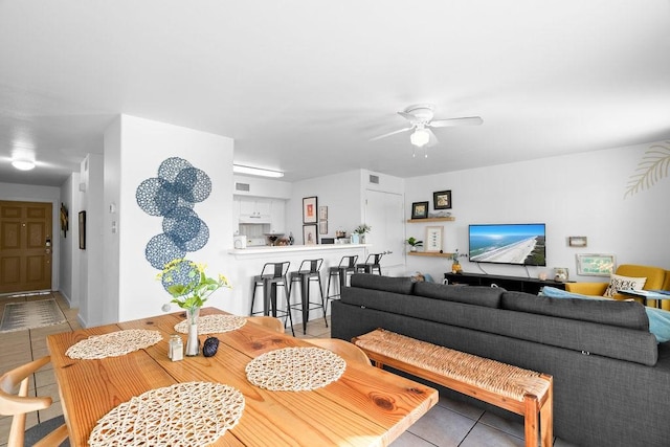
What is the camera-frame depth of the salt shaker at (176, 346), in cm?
137.3
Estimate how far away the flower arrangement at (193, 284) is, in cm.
146.0
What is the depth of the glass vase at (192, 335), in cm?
143.6
